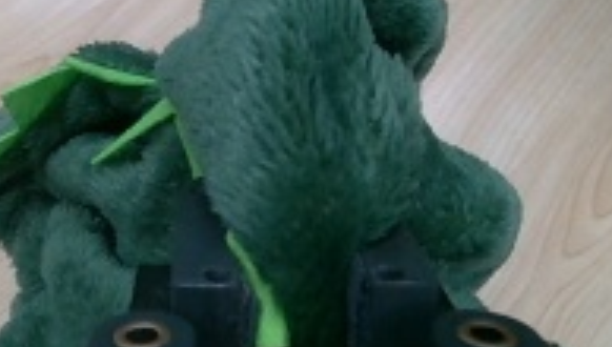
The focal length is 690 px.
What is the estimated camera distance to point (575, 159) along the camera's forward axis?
374 mm

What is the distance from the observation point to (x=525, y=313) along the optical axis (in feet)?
1.09

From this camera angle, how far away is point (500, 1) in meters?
0.42

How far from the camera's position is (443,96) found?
383mm

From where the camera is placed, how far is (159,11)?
1.276 ft

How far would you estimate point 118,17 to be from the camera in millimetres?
383

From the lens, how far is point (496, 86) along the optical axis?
390 mm

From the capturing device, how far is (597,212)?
36.1cm

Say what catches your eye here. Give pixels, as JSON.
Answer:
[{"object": "green plush toy", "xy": [294, 108]}]
